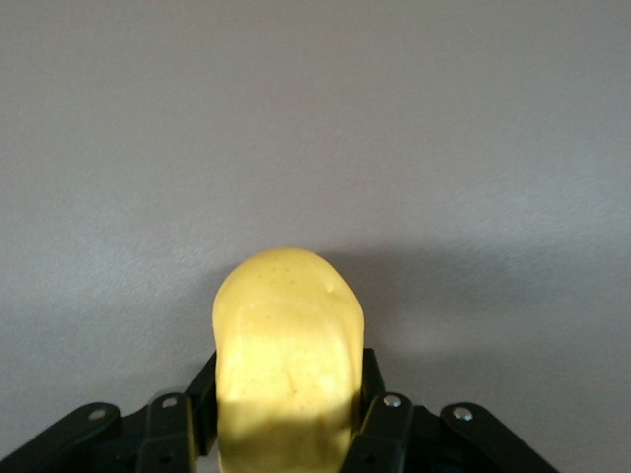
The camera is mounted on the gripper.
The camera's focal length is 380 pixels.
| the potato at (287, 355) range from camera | 12.0cm |
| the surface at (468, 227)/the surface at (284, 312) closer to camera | the surface at (284, 312) |
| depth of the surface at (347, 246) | 17.0cm |
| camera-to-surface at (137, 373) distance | 16.0cm |
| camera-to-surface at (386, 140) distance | 17.6cm |
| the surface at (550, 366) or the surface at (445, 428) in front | the surface at (445, 428) |
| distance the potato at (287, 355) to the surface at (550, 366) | 12.3cm |
